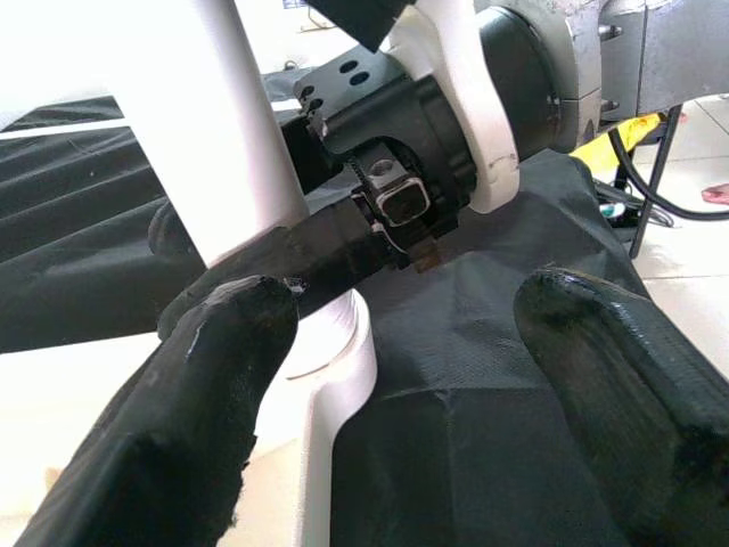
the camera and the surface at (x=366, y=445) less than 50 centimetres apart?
Yep
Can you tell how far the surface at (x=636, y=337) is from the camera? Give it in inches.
2.6
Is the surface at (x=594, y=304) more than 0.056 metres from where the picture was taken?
Yep
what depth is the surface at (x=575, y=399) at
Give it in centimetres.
7.7
